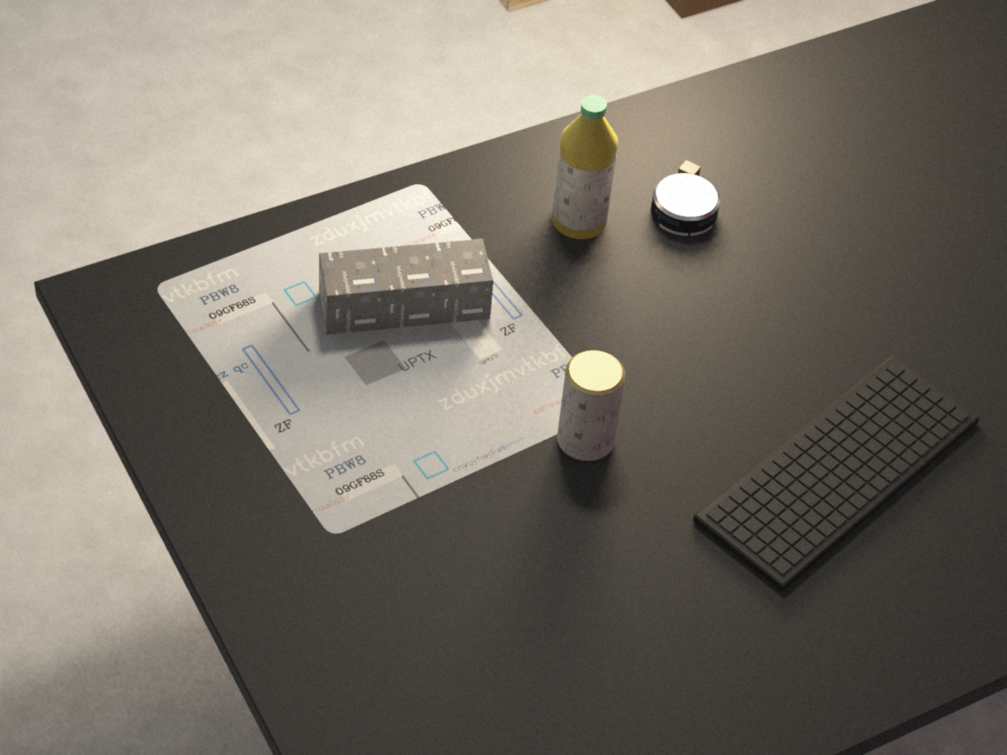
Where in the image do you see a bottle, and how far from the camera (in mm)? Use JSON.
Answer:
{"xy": [585, 172], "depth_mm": 2485}

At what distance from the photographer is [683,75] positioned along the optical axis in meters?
3.719

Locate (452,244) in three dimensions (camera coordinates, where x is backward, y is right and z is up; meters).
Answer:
(-2.455, -0.061, 0.159)

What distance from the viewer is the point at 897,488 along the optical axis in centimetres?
232.2

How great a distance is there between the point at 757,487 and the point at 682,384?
0.591 ft

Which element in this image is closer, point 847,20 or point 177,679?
point 177,679

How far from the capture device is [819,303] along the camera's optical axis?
2.523 m

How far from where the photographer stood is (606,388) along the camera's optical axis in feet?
7.368

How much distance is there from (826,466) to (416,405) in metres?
0.474

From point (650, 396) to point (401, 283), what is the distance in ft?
1.049

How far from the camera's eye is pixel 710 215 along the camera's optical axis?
2.568 meters

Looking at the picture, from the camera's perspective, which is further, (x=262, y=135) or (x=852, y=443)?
(x=262, y=135)

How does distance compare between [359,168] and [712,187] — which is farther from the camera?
[359,168]

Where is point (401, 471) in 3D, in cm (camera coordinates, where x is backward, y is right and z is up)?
(-230.7, -11.4, -10.6)

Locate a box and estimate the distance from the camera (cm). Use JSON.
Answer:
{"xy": [404, 286], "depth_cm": 240.4}

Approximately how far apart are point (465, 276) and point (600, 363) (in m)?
0.238

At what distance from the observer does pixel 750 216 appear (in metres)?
2.616

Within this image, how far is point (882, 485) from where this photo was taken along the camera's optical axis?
7.602ft

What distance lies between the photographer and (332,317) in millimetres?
2415
